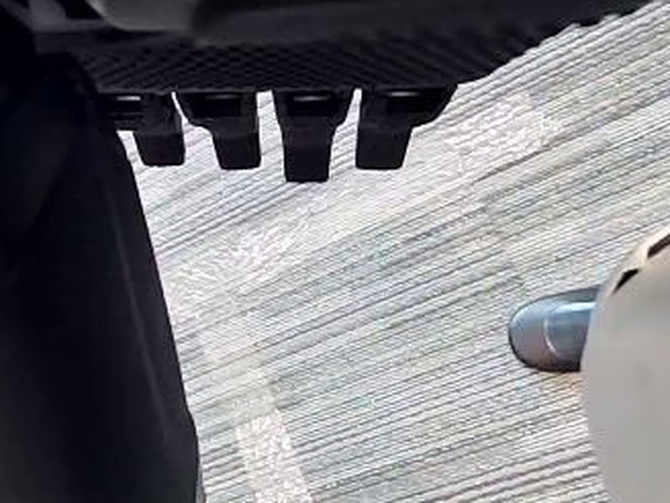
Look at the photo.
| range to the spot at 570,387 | 533 mm |
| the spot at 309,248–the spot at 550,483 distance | 279 mm |
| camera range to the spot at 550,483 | 533 mm |
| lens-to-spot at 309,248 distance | 586 mm |
